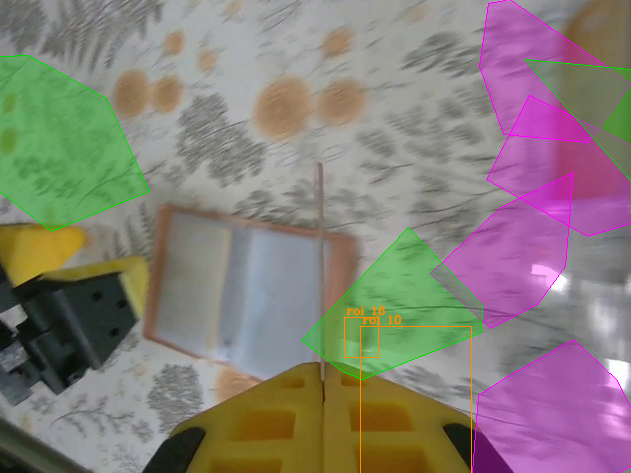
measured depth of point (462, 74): 8.2 inches
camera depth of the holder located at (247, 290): 10.3 inches
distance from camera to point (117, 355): 12.4 inches
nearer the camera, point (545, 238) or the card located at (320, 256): point (545, 238)
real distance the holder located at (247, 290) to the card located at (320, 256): 2.4 inches
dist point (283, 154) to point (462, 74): 4.6 inches
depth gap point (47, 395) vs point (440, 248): 5.6 inches
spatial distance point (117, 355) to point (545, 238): 12.6 inches
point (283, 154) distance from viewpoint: 10.0 inches
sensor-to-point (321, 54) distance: 9.6 inches
